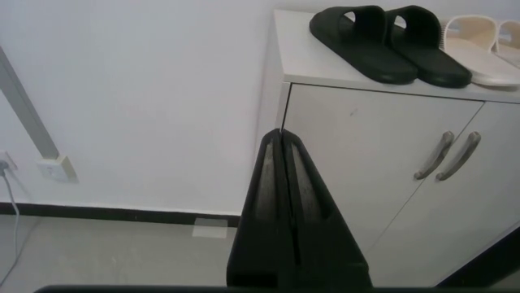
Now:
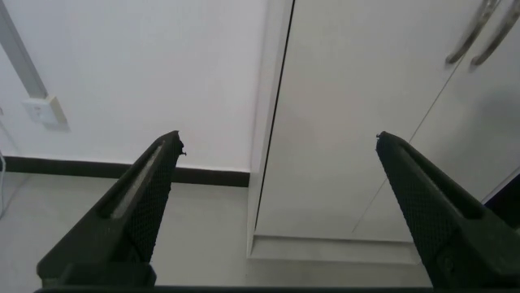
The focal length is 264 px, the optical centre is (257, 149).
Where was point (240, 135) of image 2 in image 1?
[238, 186]
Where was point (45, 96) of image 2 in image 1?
[56, 156]
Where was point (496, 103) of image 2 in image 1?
[460, 202]
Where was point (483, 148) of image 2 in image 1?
[452, 230]
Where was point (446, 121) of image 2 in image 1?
[417, 213]
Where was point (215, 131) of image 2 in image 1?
[214, 183]
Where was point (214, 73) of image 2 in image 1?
[213, 139]
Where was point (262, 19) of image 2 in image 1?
[257, 98]
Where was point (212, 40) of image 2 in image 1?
[211, 113]
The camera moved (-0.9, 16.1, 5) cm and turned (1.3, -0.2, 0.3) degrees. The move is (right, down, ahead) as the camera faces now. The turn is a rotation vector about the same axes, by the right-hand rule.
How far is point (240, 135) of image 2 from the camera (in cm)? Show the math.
In image 1: (238, 186)
Lens distortion: small
Corrected for the turn = (238, 186) rotated by (-1.3, 0.2, -0.3) degrees = (239, 192)
Disparity in y = 192 - 135 = 57 px
Pixels from centre = 192 - 149 = 43 px
Depth = (focal length * move down - pixels from centre * move ahead) / disparity = (264 * 16.1 - 43 * 5) / 57 = (4250.4 - 215) / 57 = 4035.4 / 57 = 70.8 cm
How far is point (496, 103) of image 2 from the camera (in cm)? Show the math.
In image 1: (460, 202)
Lens distortion: too large to triangulate
Depth: about 37.2 cm
